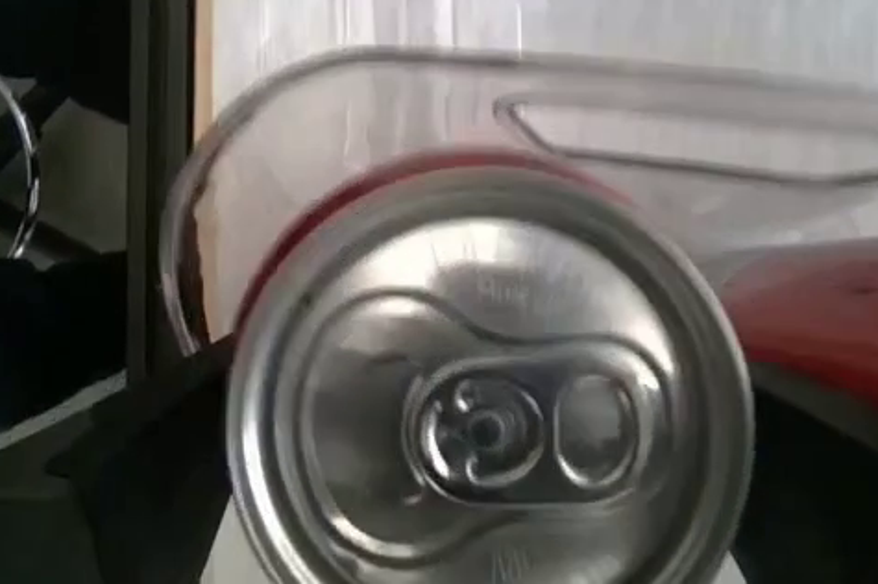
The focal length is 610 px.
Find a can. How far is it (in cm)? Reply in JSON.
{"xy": [492, 401], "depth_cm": 7.9}
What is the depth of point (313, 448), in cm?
8.0
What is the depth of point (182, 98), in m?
0.201
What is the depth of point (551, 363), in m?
0.079
